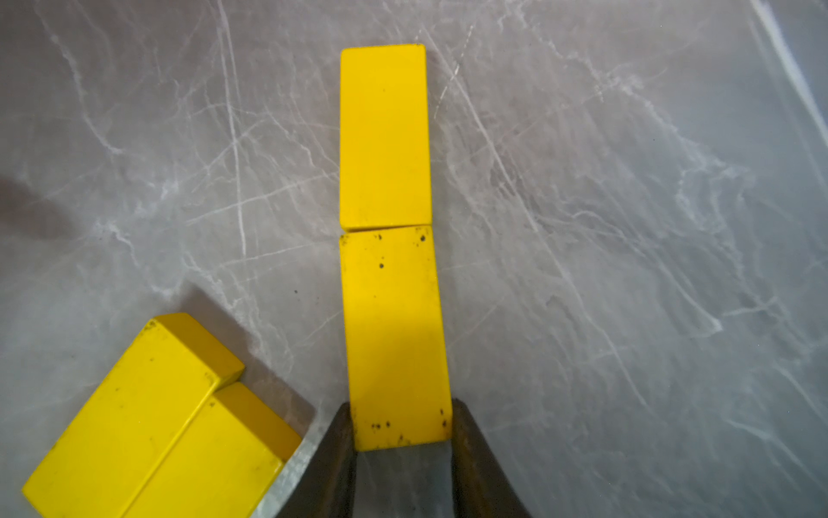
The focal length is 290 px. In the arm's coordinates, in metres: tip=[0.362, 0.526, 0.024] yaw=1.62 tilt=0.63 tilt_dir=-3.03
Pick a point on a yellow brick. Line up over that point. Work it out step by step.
Yellow brick: at (393, 331)
Going straight down, the gripper lands at: (407, 418)
Offset right in the image ≈ -0.004 m
Offset up in the image ≈ 0.027 m
Image right, in the arm's axes = (cos(yaw), sin(yaw)) = (cos(1.62), sin(1.62)) = (-0.049, 0.999)
Image up, in the arm's axes = (-sin(yaw), cos(yaw)) = (-0.999, -0.049)
Move = offset right · image right + offset up · image up = -0.004 · (-0.049, 0.999) + 0.027 · (-0.999, -0.049) = (-0.027, -0.005) m
Target = tip + move = (0.362, 0.526) + (-0.027, -0.005) = (0.335, 0.521) m
Distance to move = √((-0.027)² + (-0.005)²) = 0.027 m
Lined up before the move (within 0.02 m)? 0.027 ≥ 0.02, so no
